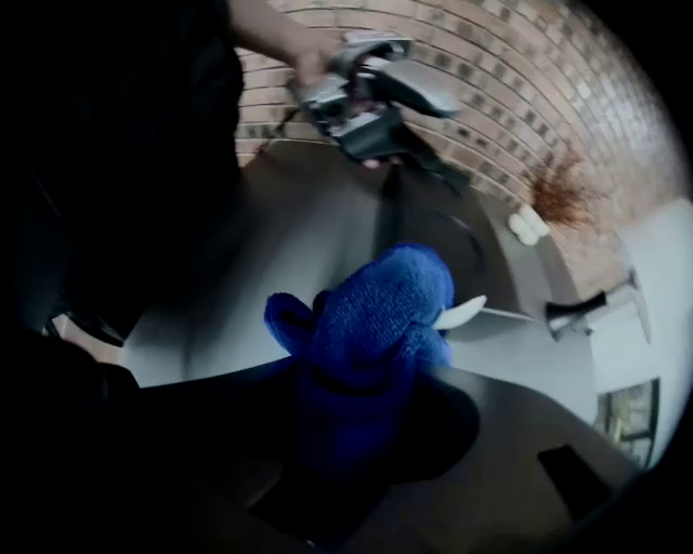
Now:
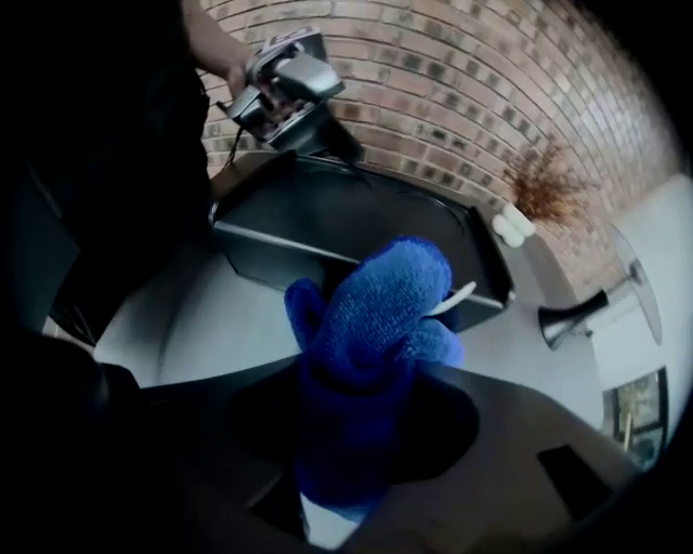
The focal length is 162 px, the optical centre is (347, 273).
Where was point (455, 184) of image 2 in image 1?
[474, 180]
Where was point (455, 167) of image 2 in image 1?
[476, 164]
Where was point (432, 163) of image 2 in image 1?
[454, 159]
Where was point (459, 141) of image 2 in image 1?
[482, 140]
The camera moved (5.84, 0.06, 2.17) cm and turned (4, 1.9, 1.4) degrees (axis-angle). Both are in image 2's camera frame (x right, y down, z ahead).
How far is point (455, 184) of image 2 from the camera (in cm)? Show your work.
Same point in image 1: (474, 180)
Lens distortion: too large to triangulate
Estimated depth ≈ 48.7 cm
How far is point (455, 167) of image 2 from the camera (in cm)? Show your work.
Same point in image 1: (476, 164)
Lens distortion: too large to triangulate
Estimated depth ≈ 43.8 cm
